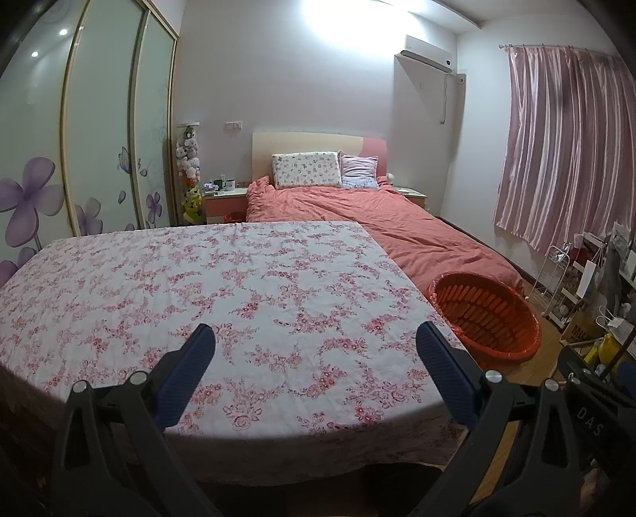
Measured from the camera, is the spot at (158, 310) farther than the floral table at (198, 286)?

no

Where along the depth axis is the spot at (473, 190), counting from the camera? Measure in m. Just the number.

2.59

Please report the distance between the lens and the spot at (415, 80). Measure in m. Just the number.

2.26

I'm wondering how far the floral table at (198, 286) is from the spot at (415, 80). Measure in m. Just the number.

3.30

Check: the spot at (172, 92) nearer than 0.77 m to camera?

no

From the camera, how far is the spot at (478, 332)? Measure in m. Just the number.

0.52

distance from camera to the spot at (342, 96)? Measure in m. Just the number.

2.22

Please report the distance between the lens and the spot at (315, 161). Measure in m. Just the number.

2.28

